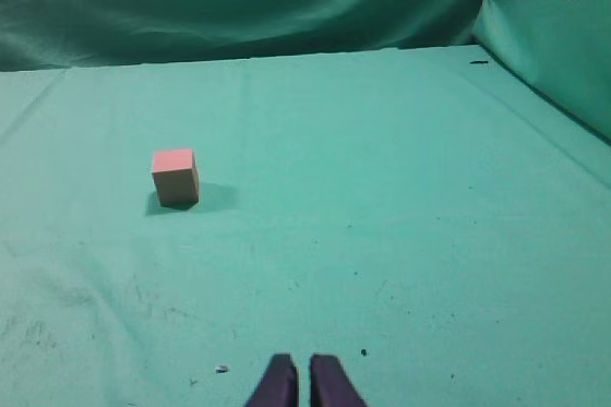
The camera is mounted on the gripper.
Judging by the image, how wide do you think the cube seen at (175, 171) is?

About 3.3 cm

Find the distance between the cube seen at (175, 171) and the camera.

About 40.2 cm

